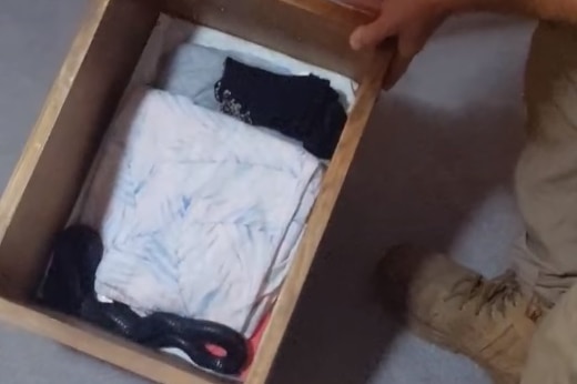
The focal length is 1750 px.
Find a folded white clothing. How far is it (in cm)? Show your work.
Position in the image: (198, 211)
Edges: (115, 118), (273, 300)
Size in the image = √((273 − 115)² + (300 − 118)²) = 241 px
Actual size ≈ 37.0 cm
Distance from the camera = focal length × actual size / size in the image = 1750 × 37.0 / 241 = 268.7 cm
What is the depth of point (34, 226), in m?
2.621
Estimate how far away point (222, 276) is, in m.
2.648
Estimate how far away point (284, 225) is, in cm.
267.0
